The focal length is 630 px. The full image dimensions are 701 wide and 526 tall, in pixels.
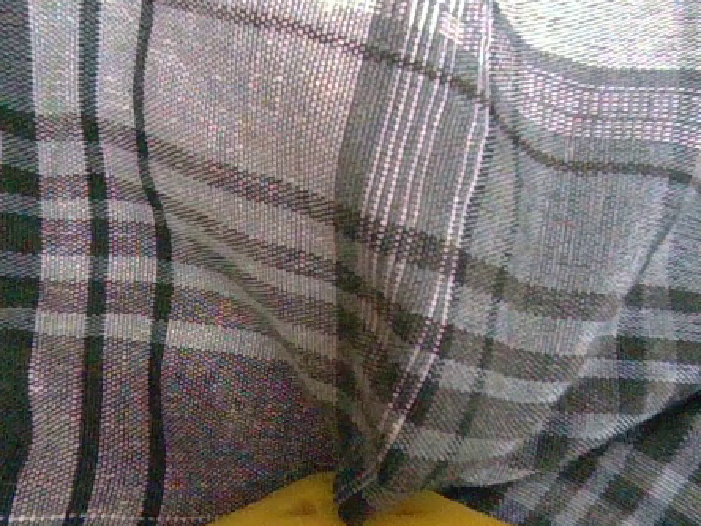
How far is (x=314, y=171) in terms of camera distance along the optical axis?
66 mm

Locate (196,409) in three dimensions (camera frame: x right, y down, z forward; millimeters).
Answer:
(-22, 21, 87)

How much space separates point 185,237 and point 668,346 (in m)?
0.066

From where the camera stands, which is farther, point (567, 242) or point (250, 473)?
point (250, 473)

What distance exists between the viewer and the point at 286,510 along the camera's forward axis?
3.05 inches

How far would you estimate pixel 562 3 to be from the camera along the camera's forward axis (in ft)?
0.224

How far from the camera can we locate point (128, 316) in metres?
0.082

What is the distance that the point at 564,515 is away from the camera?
0.297ft

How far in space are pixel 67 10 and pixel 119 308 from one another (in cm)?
3.7

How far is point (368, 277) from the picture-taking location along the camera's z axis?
68mm

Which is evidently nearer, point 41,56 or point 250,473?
point 41,56

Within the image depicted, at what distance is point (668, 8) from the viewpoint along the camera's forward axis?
0.230 feet

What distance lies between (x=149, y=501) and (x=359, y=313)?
0.043 metres

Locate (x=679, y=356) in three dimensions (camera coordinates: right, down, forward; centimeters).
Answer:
(4.5, 1.3, 8.5)

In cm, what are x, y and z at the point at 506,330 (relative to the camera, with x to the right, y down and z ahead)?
(1.7, 0.7, 6.8)

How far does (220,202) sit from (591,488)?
6.8 centimetres

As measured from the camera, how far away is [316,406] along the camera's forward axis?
8.9 centimetres

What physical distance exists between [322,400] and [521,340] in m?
0.031

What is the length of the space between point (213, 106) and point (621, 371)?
6.3 cm

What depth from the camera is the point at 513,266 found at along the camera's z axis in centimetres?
6.6

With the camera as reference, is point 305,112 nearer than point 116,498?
Yes
